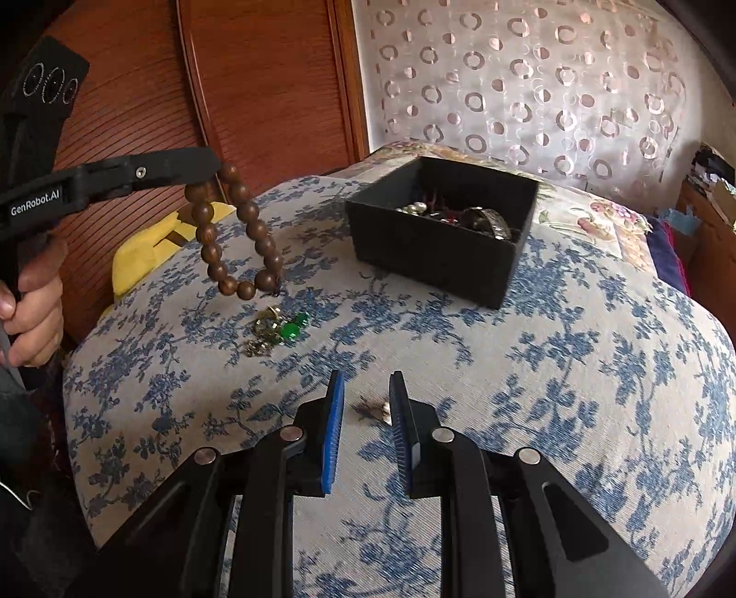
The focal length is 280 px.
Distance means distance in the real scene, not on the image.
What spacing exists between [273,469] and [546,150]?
7.019 feet

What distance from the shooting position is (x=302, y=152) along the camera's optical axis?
1.029m

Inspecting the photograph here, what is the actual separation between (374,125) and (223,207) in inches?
76.30

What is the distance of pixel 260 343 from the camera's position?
0.629ft

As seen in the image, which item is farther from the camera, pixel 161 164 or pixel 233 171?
pixel 233 171

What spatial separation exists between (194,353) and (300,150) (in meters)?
1.080

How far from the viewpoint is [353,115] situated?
1.160 meters

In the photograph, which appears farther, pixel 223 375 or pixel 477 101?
pixel 477 101

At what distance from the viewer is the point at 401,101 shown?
172.3 cm

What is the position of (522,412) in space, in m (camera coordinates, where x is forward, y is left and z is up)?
(0.134, -0.087, -0.057)

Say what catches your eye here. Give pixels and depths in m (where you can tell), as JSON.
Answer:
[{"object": "wooden headboard", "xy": [276, 83], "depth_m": 0.762}, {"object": "black box", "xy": [433, 258], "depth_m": 0.188}, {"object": "brown wooden bead bracelet", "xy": [239, 239]}]

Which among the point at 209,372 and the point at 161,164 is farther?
the point at 209,372

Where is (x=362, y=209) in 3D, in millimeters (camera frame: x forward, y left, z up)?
(196, 3, 73)

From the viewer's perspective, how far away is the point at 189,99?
55.7cm

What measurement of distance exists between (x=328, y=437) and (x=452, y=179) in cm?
26.4

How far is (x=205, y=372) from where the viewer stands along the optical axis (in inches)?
7.05

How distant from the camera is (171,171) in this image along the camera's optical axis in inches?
3.76

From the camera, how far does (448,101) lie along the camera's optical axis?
155.1 centimetres
